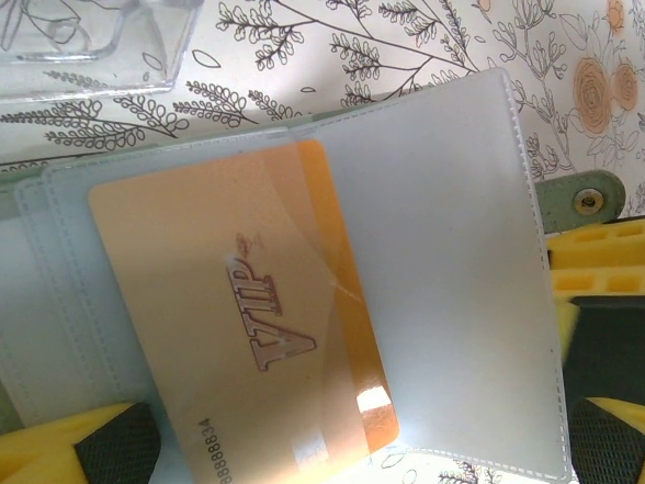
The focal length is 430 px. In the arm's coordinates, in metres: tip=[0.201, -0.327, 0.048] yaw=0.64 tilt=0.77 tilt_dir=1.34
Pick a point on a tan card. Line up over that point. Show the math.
Tan card: at (229, 249)
Spot straight below the gripper: (322, 403)
Gap right in the picture ≈ -0.022 m
Gap up in the picture ≈ 0.038 m
Picture right, in the arm's axes = (cos(yaw), sin(yaw)) = (cos(0.64), sin(0.64)) = (0.802, 0.597)
Picture up, in the arm's axes = (-sin(yaw), cos(yaw)) = (-0.597, 0.802)
Move = gap right × picture right + gap up × picture up = -0.022 × (0.802, 0.597) + 0.038 × (-0.597, 0.802) = (-0.040, 0.017) m
Target = tip + move = (0.201, -0.327) + (-0.040, 0.017) = (0.161, -0.310) m
Distance to move = √((-0.040)² + 0.017²) = 0.043 m
Lined up to begin with (within 0.02 m)? 0.043 ≥ 0.02, so no
